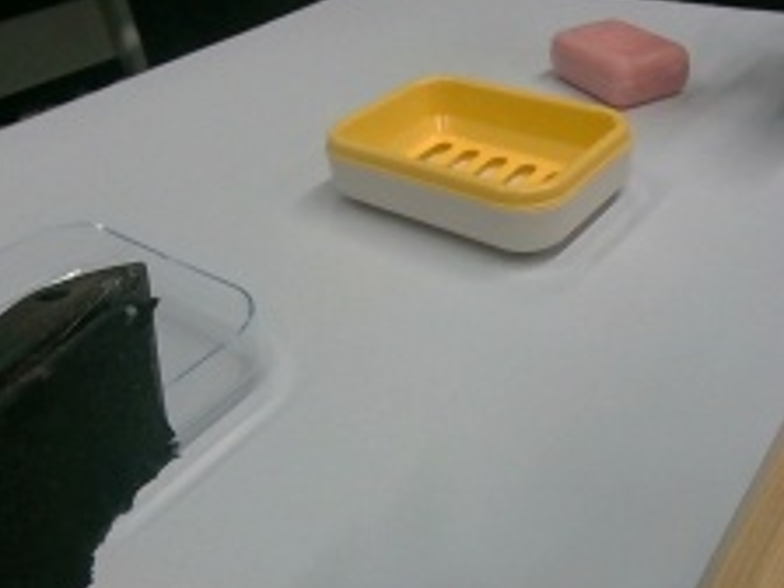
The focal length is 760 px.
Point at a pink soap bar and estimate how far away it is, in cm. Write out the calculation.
Location: (614, 57)
Endpoints: (554, 37), (681, 88)
Apparent span = √((681 - 554)² + (88 - 37)²) = 137 px
True span ≈ 8.4 cm
Distance from the camera = focal length · true span / apparent span = 760 · 8.4 / 137 = 46.6 cm
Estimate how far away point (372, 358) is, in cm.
28.3
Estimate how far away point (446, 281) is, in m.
0.32
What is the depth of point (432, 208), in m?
0.34
